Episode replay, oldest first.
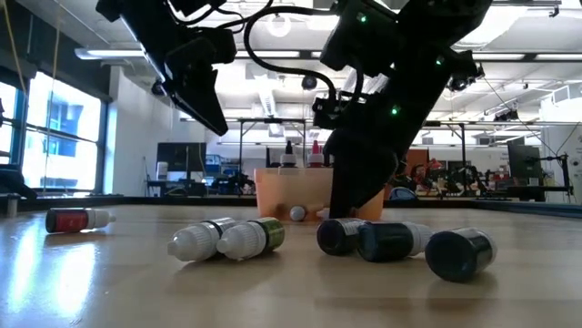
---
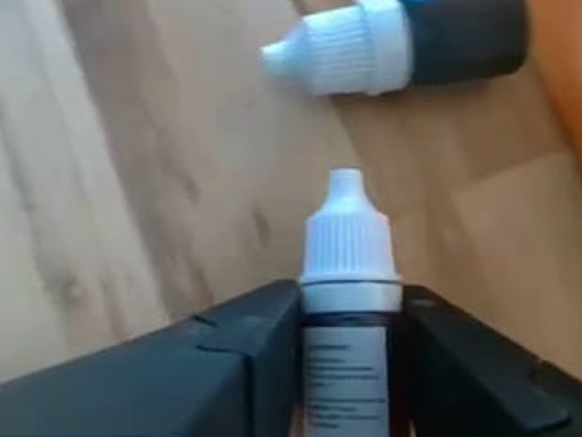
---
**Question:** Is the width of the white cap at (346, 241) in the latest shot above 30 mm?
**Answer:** No

